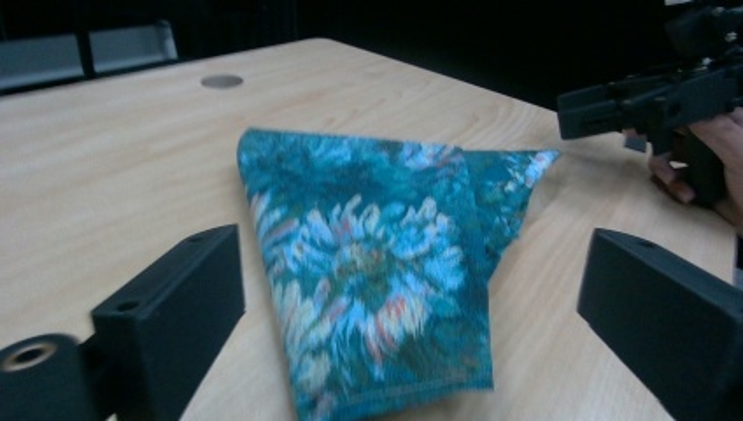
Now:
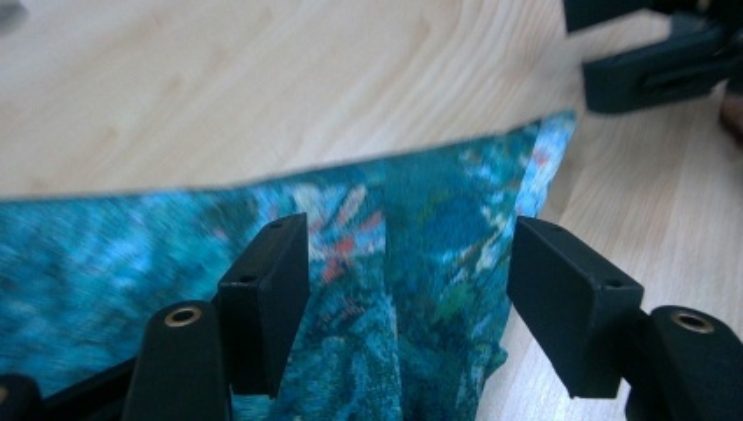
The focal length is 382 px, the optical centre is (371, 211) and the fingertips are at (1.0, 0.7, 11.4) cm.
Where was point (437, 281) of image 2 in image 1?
[485, 190]
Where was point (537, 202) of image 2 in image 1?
[537, 174]
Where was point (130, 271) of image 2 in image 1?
[342, 159]
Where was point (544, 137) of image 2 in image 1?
[542, 153]
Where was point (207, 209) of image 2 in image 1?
[378, 143]
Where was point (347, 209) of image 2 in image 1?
[445, 151]
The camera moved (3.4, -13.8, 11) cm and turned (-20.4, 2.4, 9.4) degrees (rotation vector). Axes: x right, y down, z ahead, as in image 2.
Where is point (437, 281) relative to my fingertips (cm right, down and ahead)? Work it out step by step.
Match in image 1: (485, 190)
Lens distortion: small
Corrected for the turn = (485, 190) rotated by (20.4, -2.4, -9.4) degrees = (461, 27)
Parallax in y = 27 - 281 = -254 px
Pixels from centre = 27 - 211 = -184 px
Depth = (focal length * move down - pixels from centre * move ahead) / parallax = (382 * (-13.8) - (-184) * 11) / (-254) = (-5271.6 - (-2024)) / (-254) = -3247.6 / (-254) = 12.8 cm
Right of the camera = (x - centre x) * depth / focal length = (437 - 371) * 12.8 / 382 = 2.2 cm
Down from the camera = (y - centre y) * depth / focal length = (281 - 211) * 12.8 / 382 = 2.3 cm
Offset = (right, down, depth) - fingertips = (2.2, 2.3, 12.8) - (1.0, 0.7, 11.4) = (1.2, 1.6, 1.4) cm
Would the fingertips close on that exact spot? no
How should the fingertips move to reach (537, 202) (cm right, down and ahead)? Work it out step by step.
Match in image 1: (537, 174)
Lens distortion: small
Corrected for the turn = (537, 174) rotated by (20.4, -2.4, -9.4) degrees = (516, -2)
Parallax in y = -2 - 202 = -204 px
Pixels from centre = -2 - 211 = -213 px
Depth = (focal length * move down - pixels from centre * move ahead) / parallax = (382 * (-13.8) - (-213) * 11) / (-204) = (-5271.6 - (-2343)) / (-204) = -2928.6 / (-204) = 14.4 cm
Right of the camera = (x - centre x) * depth / focal length = (537 - 371) * 14.4 / 382 = 6.3 cm
Down from the camera = (y - centre y) * depth / focal length = (202 - 211) * 14.4 / 382 = -0.3 cm
Offset = (right, down, depth) - fingertips = (6.3, -0.3, 14.4) - (1.0, 0.7, 11.4) = (5.3, -1.0, 3.0) cm
Would the fingertips close on that exact spot? no
